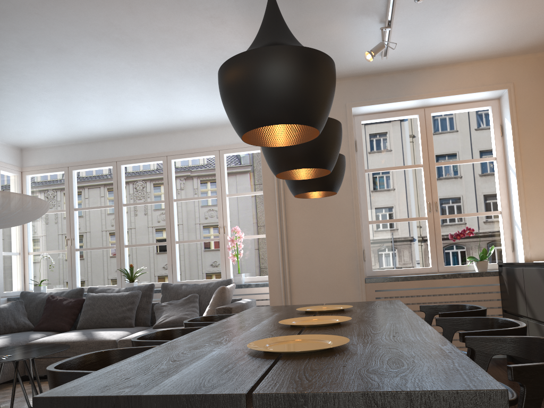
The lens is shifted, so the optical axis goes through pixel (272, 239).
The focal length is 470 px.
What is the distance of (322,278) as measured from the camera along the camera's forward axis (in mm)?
4583

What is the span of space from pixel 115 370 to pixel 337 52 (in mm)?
3483

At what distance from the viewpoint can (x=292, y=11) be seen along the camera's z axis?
11.1 feet

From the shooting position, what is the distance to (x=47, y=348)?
3.49 meters

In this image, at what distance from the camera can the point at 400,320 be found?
219 centimetres

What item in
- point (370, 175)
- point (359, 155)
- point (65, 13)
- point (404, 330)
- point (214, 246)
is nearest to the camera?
point (404, 330)

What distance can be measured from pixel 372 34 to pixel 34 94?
321 cm

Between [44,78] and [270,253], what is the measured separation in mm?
2606

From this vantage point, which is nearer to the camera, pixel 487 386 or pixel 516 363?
pixel 487 386

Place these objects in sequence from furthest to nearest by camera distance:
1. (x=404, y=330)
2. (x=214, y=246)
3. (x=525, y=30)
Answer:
(x=214, y=246), (x=525, y=30), (x=404, y=330)

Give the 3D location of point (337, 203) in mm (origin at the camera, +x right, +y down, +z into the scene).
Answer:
(636, -353, 4595)

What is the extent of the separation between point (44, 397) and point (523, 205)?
429cm

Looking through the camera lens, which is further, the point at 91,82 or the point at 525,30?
the point at 91,82

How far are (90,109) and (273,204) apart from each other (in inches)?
88.4

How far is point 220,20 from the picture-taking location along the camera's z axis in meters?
3.43

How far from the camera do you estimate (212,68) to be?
4.22 metres

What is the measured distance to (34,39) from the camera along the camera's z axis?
353 centimetres

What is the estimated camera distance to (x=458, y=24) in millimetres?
3701

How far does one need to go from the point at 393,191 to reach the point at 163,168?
5060cm

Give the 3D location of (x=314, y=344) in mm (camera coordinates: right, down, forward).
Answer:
(151, 371, 1656)

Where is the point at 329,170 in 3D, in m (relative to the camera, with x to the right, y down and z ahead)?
(0.28, -0.33, 2.26)

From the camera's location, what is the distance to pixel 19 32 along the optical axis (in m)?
3.42
